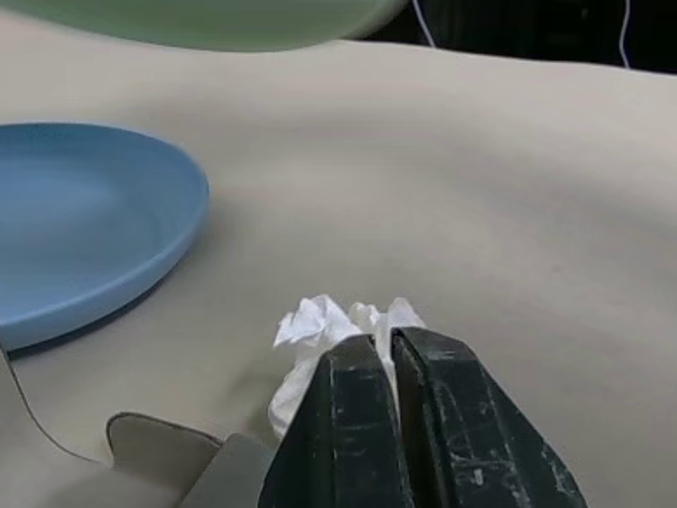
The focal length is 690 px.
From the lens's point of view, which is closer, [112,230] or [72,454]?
[72,454]

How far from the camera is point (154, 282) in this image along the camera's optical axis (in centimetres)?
26.9

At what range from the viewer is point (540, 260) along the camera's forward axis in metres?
0.314

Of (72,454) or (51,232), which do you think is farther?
(51,232)

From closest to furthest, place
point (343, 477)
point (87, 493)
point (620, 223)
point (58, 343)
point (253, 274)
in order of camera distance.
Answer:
point (343, 477)
point (87, 493)
point (58, 343)
point (253, 274)
point (620, 223)

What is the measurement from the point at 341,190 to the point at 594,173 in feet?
0.493

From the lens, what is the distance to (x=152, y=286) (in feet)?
0.890

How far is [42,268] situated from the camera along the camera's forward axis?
282 mm

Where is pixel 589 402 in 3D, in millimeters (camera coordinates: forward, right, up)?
(237, 86, -52)

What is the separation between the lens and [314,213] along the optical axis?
0.339 meters

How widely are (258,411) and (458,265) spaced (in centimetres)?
12.3

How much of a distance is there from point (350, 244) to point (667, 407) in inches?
5.75

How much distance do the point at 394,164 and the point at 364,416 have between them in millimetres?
330

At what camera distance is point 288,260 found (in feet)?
0.993

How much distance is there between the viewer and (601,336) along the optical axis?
26.8 cm

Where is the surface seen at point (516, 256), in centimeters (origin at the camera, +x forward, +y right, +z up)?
(31.6, 8.1, -0.2)

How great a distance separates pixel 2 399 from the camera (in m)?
0.192

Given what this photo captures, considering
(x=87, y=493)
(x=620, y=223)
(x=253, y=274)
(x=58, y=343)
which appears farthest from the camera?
(x=620, y=223)

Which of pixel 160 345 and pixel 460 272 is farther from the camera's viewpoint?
pixel 460 272

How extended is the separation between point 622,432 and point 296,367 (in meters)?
0.113

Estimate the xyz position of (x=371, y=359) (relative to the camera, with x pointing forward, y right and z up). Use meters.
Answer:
(0.083, 0.004, -0.013)

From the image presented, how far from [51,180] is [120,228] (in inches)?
2.67

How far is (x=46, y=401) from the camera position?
223 mm
